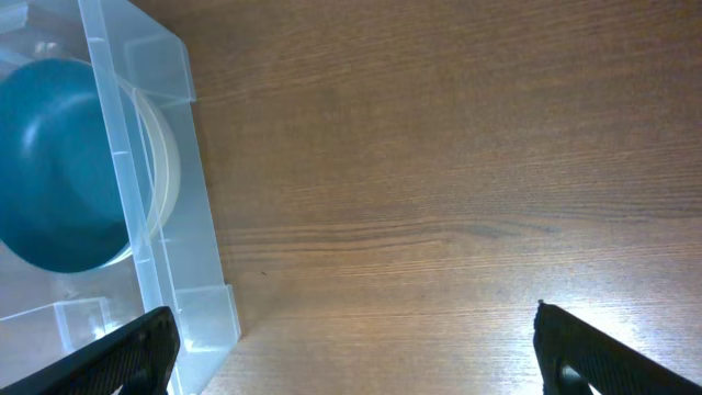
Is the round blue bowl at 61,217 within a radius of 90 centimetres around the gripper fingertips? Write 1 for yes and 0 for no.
1
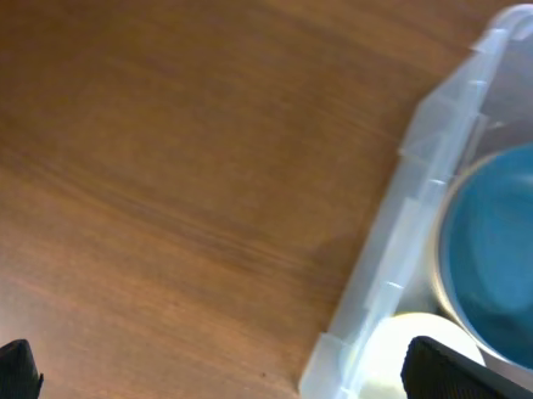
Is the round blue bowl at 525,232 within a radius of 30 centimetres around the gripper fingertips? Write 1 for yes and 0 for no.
0
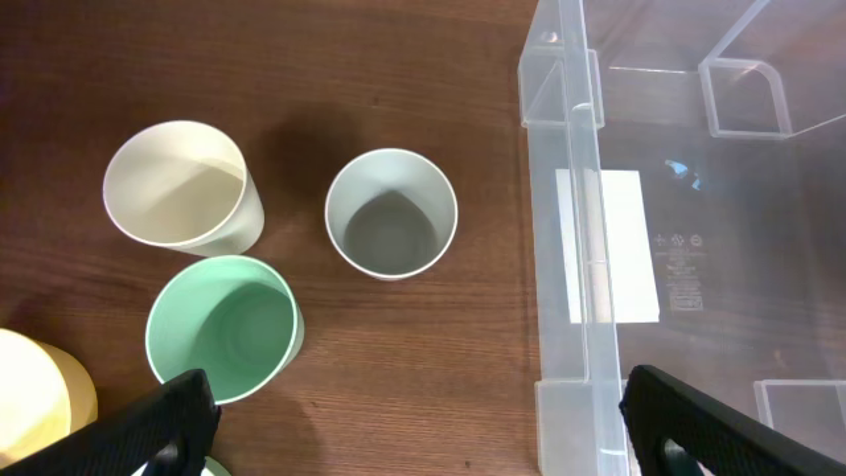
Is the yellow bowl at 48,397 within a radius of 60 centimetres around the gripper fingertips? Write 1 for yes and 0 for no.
1
